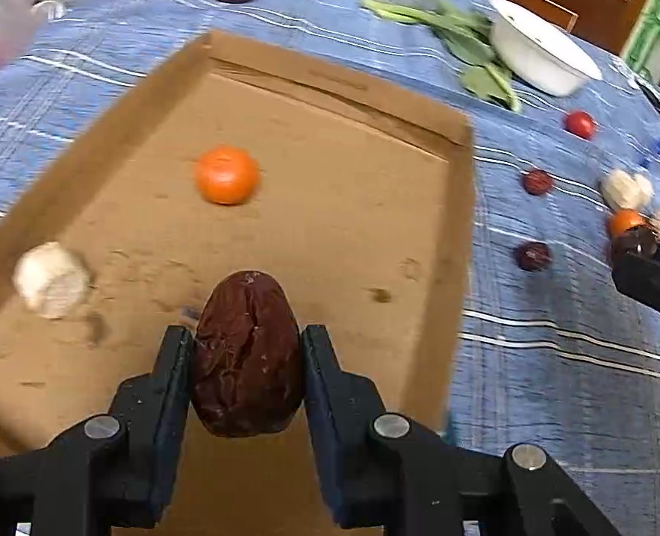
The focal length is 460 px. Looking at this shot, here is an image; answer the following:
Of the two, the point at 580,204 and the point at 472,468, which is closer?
the point at 472,468

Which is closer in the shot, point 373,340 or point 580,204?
point 373,340

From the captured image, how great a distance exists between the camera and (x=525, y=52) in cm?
40.2

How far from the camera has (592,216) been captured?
1.113 ft

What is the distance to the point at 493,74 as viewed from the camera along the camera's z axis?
420 mm

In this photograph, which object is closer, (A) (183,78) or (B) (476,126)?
(A) (183,78)

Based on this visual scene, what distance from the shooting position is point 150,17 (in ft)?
1.11

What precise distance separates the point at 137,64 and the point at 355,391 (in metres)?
0.31

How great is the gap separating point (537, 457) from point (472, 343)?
6.84 inches

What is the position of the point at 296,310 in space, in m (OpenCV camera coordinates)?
(-0.016, 0.021, 0.223)

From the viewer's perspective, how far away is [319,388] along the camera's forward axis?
0.10 m

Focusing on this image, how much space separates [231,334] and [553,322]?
0.751 ft

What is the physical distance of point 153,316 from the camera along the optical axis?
201mm

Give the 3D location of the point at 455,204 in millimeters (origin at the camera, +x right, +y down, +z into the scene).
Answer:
(78, -37, 274)

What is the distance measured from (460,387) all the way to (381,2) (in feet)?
1.37

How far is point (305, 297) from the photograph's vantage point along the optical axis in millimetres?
229

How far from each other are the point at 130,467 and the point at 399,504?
4.6 cm

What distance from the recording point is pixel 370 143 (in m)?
0.31

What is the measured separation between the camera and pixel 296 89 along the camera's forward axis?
1.033 ft

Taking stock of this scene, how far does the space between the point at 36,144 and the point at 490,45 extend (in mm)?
458

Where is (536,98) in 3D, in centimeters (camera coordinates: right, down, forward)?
(22.7, -17.0, 43.1)

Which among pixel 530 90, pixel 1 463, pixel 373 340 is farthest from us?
pixel 530 90

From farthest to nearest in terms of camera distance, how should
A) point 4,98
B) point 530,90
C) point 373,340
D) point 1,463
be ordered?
point 530,90, point 4,98, point 373,340, point 1,463
